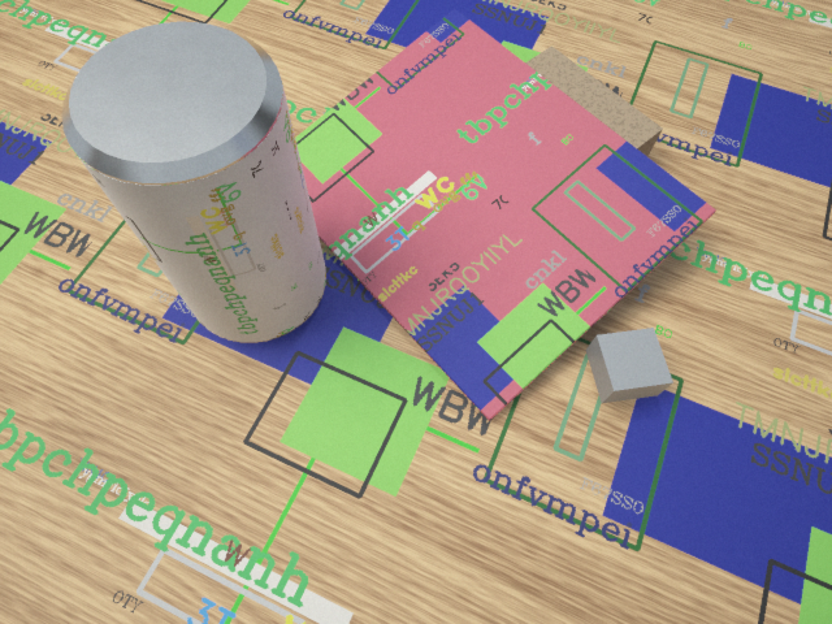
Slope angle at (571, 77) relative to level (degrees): 0°
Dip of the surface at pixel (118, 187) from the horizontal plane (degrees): 90°
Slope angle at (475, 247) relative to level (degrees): 12°
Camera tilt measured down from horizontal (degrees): 64°
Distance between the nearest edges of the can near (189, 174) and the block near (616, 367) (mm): 126 millimetres
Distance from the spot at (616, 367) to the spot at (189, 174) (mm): 184 millimetres
